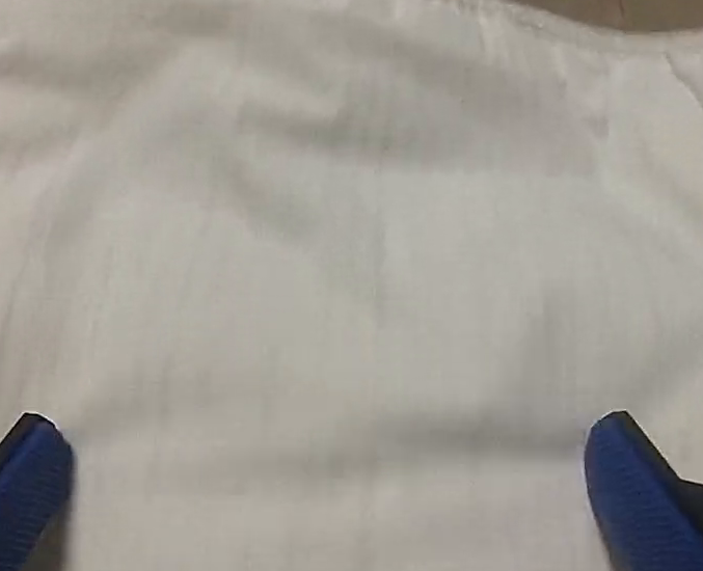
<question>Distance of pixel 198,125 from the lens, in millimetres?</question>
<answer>~133 mm.</answer>
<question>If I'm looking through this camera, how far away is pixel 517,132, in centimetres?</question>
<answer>~15.0 cm.</answer>
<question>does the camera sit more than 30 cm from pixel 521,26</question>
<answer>No.</answer>
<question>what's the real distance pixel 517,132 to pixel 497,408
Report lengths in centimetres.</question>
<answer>~7.1 cm.</answer>
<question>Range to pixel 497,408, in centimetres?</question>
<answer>~11.3 cm.</answer>
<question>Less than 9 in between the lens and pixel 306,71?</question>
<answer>Yes.</answer>
